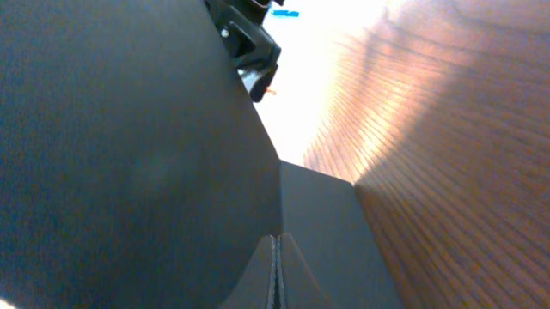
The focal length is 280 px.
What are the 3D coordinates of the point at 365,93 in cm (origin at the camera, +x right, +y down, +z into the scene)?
(10.6, -6.8, 31.5)

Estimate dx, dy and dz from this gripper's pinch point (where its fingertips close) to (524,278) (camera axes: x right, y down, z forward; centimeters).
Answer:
(10.8, 1.9, 2.3)

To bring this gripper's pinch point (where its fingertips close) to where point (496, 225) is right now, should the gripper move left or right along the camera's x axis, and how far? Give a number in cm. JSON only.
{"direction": "right", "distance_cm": 11.0}

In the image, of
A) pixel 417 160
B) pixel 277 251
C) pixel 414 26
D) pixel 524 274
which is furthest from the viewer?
pixel 414 26

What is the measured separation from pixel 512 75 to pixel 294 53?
2.454 feet

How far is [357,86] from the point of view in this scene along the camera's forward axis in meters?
0.342

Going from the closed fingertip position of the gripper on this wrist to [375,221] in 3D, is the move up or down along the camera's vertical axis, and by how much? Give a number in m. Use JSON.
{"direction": "down", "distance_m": 0.021}

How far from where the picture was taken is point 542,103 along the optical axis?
131 mm

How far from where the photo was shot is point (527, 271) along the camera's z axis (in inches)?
4.64

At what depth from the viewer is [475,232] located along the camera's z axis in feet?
0.473

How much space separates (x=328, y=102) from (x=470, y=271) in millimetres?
316

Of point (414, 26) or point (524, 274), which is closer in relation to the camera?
point (524, 274)

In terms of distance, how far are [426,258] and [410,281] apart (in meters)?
0.020

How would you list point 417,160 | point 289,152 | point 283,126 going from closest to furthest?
point 417,160 → point 289,152 → point 283,126

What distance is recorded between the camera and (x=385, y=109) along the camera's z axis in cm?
26.4

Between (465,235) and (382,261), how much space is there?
6.9 centimetres

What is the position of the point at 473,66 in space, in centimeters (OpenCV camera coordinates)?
(12.9, -5.5, 17.6)

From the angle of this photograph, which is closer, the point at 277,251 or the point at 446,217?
the point at 277,251

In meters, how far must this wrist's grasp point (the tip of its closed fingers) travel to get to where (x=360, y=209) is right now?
0.175

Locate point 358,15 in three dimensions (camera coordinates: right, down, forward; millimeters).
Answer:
(127, -204, 409)

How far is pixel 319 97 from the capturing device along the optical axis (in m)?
0.482

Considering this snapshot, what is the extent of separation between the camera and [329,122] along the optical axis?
396mm

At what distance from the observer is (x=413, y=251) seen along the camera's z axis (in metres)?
0.180

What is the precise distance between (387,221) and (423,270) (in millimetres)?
49

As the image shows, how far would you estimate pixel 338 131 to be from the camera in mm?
359

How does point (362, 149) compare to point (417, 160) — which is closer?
point (417, 160)

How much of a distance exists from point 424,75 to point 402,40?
68 mm
